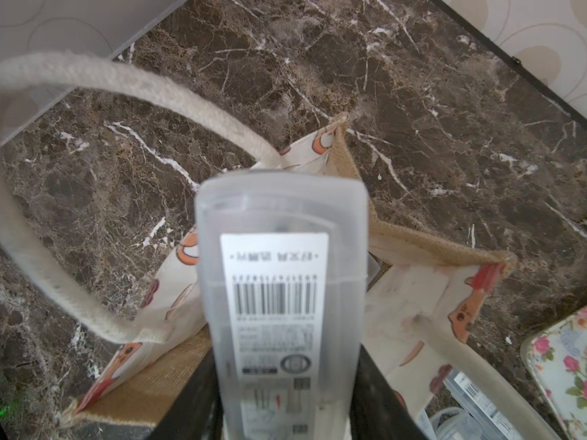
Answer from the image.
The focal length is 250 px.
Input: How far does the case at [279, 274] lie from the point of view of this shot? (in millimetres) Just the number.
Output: 59
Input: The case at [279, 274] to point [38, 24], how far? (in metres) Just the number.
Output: 0.473
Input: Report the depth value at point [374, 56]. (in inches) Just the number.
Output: 12.9
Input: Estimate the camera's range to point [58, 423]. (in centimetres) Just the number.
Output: 25.4
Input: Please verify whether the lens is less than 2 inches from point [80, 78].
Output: No
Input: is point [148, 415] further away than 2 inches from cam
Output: Yes
